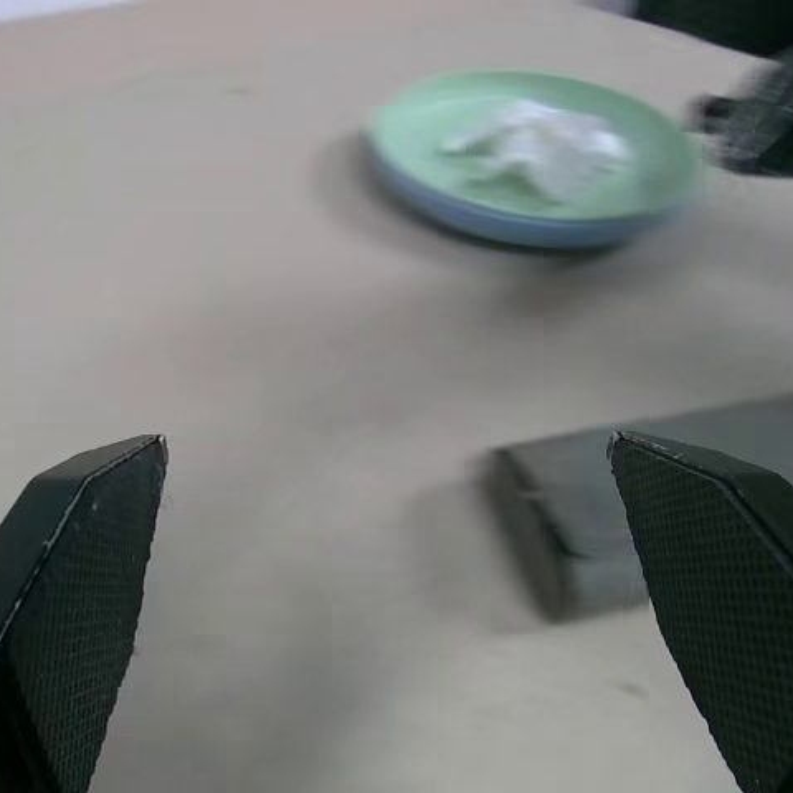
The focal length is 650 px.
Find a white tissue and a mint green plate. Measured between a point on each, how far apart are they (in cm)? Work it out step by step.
White tissue: at (560, 149), depth ~ 38.1 cm
Mint green plate: at (653, 185), depth ~ 35.5 cm
Offset in the image plane ~ 5.2 cm
Depth offset = 38.1 - 35.5 = 2.6 cm
Straight-line distance = sqrt(offset in the image plane**2 + depth offset**2) = sqrt(5.2**2 + 2.6**2) = 5.8 cm
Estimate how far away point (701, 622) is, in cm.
7.8
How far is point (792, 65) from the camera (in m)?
0.184
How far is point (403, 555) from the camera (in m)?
0.208
